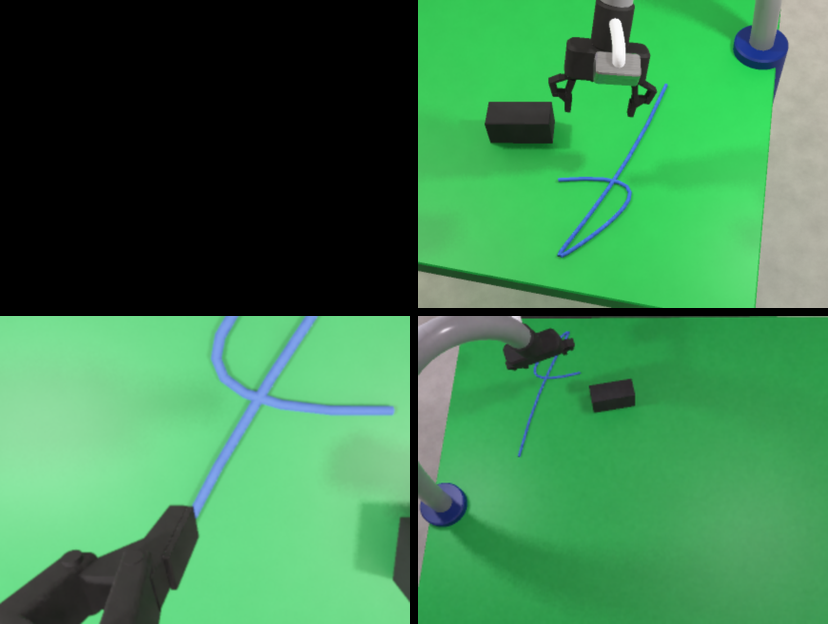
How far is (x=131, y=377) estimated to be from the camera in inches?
9.05

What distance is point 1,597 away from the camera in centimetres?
26.2

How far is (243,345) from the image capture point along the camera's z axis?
22.0cm

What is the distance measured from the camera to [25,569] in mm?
258

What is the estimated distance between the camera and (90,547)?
0.252 metres

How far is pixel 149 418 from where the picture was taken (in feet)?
0.766

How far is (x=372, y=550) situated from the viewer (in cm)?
23.6
